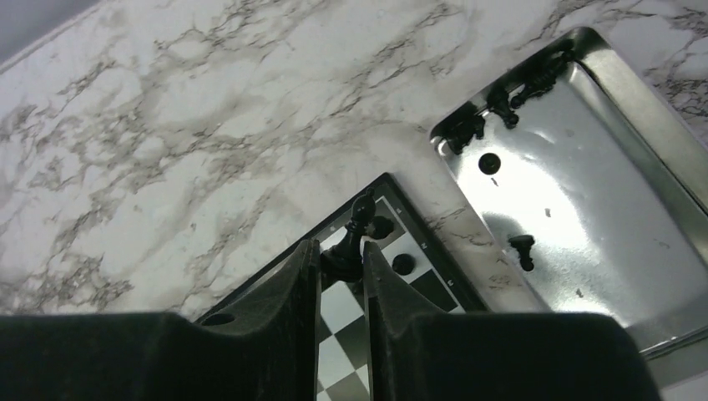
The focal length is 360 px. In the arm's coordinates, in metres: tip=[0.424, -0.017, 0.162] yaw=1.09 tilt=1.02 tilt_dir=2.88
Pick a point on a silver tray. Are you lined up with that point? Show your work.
Silver tray: at (596, 187)
Going straight down, the gripper lands at: (343, 248)
Error right in the picture ≈ 0.124 m
Error up in the picture ≈ 0.037 m
Picture right, in the arm's axes = (cos(yaw), sin(yaw)) = (cos(1.09), sin(1.09)) = (0.462, 0.887)
Picture up, in the arm's axes = (-sin(yaw), cos(yaw)) = (-0.887, 0.462)
Move = error right * picture right + error up * picture up = 0.124 * (0.462, 0.887) + 0.037 * (-0.887, 0.462) = (0.024, 0.127) m
Target = tip + move = (0.424, -0.017) + (0.024, 0.127) = (0.448, 0.110) m
Length of the move = sqrt(0.024^2 + 0.127^2) = 0.129 m
Lined up (within 0.02 m)? 0.129 >= 0.02, so no
